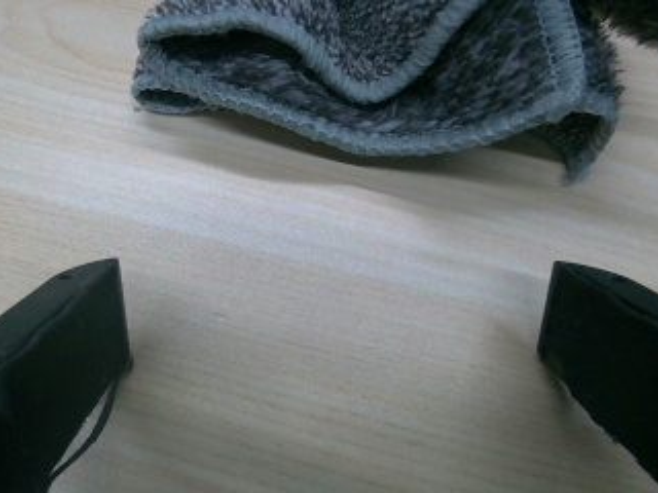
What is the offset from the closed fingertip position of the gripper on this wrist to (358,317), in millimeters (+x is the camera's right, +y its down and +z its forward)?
(7, 10, -7)

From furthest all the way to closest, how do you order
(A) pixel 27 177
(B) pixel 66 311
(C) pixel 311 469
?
(A) pixel 27 177, (C) pixel 311 469, (B) pixel 66 311

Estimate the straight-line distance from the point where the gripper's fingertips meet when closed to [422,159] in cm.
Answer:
4.4

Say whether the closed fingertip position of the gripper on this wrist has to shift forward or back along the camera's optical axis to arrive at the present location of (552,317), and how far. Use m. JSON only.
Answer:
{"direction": "back", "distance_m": 0.025}

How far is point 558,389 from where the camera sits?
0.103m

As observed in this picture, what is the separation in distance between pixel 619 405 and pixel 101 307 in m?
0.083

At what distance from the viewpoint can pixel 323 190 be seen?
0.122m

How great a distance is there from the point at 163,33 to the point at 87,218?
0.165 feet

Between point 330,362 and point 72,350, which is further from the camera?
point 330,362

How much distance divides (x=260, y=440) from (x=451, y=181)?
0.083 metres

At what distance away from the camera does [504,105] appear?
0.102 meters

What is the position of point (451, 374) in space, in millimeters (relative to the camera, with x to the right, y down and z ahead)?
(27, 29, 102)

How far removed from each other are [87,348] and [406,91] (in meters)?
0.095

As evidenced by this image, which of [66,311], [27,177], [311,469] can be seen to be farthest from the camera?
[27,177]

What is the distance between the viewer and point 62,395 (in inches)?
2.36

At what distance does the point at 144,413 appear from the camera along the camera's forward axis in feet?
0.300

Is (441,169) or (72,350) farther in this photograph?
(441,169)

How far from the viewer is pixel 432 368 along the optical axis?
10.2 cm

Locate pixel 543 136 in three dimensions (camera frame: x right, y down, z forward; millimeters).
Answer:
(62, -32, 134)

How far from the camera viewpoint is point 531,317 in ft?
0.361

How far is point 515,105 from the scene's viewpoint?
0.101m

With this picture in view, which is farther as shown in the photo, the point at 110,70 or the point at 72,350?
the point at 110,70

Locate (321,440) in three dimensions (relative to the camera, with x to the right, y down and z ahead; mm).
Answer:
(-2, 40, 93)

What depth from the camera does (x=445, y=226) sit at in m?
0.120

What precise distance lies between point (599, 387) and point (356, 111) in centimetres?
7.9

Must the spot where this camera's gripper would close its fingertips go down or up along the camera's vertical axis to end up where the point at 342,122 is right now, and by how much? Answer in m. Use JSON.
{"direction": "up", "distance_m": 0.038}
